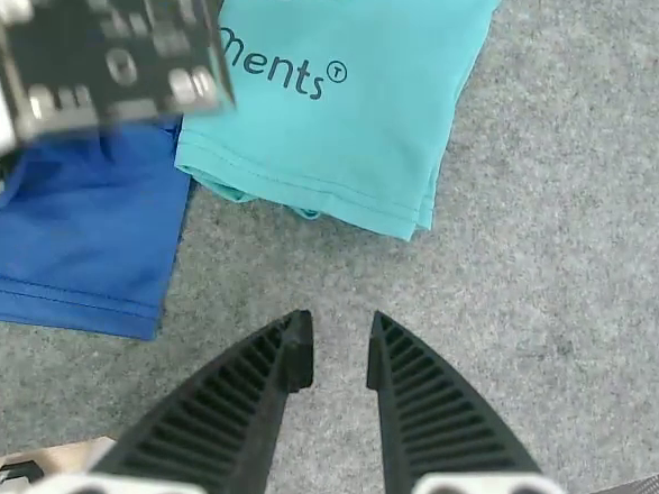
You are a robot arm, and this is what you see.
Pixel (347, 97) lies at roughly 27.0 cm from the camera.
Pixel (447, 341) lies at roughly 30.7 cm from the camera.
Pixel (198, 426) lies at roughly 9.1 cm from the camera.
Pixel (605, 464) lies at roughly 34.0 cm from the camera.
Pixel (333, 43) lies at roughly 26.9 cm from the camera.
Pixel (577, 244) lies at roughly 33.4 cm from the camera.
